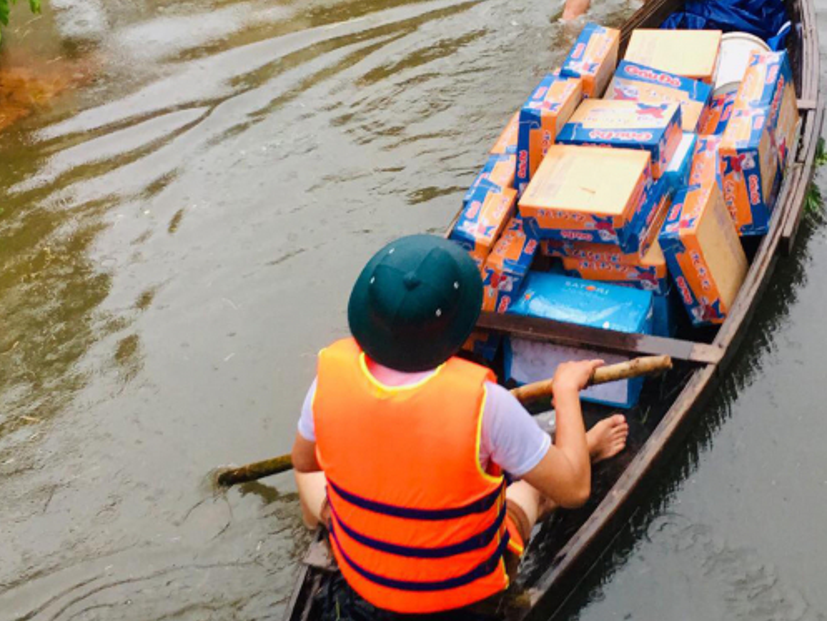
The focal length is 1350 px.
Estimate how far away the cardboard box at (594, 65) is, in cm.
534.4
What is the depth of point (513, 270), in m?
4.742
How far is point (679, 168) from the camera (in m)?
4.840
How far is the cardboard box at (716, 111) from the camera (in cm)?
548.4
